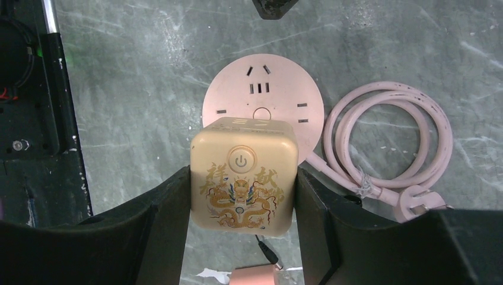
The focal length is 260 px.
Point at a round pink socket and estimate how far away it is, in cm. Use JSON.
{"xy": [263, 88], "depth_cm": 20.9}
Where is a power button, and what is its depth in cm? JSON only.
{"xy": [241, 157], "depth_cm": 13.1}
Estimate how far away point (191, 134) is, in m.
0.249
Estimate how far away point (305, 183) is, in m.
0.115
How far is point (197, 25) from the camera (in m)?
0.238
